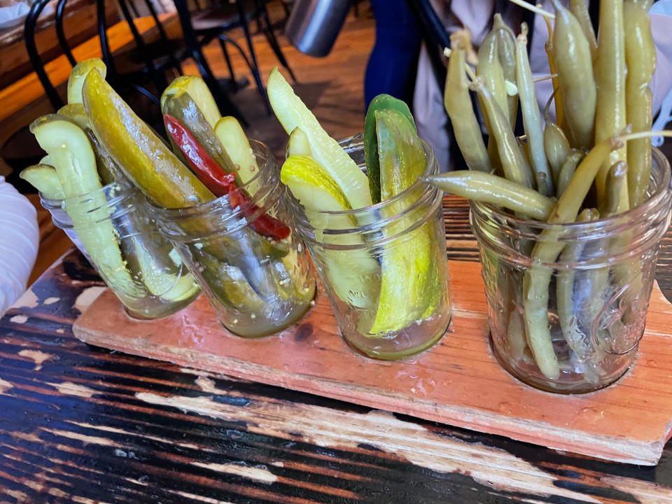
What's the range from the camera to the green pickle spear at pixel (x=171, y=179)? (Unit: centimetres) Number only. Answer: 33.9
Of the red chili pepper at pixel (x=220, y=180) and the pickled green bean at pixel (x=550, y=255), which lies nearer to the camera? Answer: pickled green bean
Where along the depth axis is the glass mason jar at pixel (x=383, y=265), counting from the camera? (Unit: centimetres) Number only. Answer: 32.3
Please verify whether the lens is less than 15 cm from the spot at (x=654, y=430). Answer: No.
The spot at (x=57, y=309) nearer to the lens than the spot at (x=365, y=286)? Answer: No.
